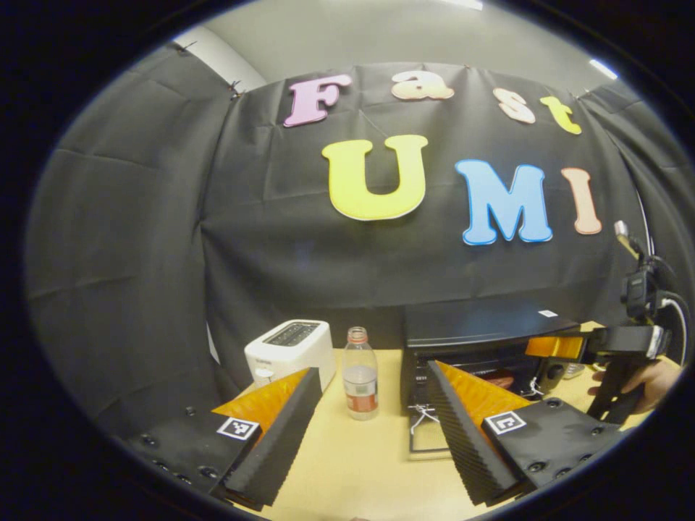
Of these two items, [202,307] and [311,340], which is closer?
[311,340]

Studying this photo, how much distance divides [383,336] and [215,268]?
65.7 centimetres

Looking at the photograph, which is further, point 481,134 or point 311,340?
point 481,134

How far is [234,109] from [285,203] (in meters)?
0.718

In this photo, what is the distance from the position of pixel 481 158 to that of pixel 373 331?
75.9 cm

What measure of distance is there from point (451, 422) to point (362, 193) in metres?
0.695

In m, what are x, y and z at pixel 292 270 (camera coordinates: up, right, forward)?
(-0.035, -0.181, 0.738)

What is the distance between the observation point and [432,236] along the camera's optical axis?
0.658m

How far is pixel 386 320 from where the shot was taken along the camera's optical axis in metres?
0.689

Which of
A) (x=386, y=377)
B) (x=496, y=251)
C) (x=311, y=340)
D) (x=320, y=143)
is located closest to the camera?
(x=311, y=340)

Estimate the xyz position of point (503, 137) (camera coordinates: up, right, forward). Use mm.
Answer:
(535, 566, 597)

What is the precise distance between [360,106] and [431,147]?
1.124 ft

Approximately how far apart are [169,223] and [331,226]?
1.844ft

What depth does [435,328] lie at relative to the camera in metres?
0.387

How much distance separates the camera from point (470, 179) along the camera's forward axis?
62.8 cm

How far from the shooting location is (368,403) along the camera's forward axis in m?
0.357

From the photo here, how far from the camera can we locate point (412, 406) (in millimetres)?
352

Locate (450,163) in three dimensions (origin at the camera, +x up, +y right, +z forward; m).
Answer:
(0.368, 0.331, 0.644)

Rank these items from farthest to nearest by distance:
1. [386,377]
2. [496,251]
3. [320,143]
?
[320,143]
[496,251]
[386,377]

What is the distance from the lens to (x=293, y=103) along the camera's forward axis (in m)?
0.770

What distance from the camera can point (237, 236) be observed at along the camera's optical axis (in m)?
0.756

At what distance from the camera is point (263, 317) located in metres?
0.782

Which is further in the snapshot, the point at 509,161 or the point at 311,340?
the point at 509,161
